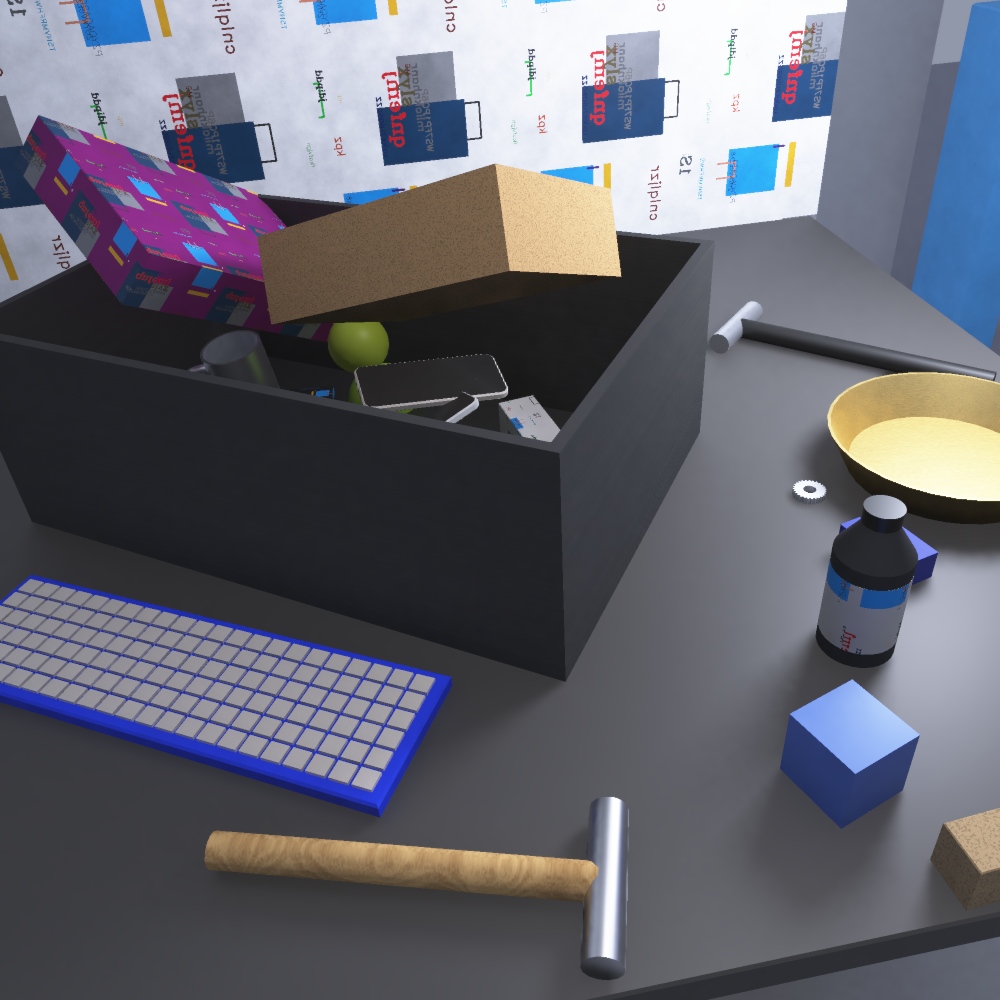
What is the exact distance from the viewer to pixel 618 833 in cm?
60.8

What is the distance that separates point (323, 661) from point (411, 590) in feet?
0.301

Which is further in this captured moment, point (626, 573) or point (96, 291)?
point (96, 291)

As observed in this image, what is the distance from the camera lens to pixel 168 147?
132.3cm

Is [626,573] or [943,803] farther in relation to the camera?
[626,573]

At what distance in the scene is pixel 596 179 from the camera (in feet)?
4.782

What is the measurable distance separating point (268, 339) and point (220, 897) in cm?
78.4

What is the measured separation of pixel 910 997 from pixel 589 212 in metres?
1.009

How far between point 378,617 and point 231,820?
0.693 feet

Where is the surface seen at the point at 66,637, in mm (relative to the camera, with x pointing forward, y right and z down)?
(803, -373, 118)

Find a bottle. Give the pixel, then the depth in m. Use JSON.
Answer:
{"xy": [867, 586], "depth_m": 0.696}

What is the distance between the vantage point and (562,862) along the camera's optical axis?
594 millimetres

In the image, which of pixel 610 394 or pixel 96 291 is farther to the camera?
pixel 96 291

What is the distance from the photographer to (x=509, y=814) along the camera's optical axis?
25.72 inches

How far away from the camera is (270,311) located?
0.870m

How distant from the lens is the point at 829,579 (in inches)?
28.66

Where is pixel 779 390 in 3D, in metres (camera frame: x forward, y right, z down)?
(1.101, 0.330, -0.129)

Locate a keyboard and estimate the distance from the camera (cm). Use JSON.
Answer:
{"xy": [217, 691], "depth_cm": 74.2}

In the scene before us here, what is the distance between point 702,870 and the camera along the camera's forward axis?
610 mm
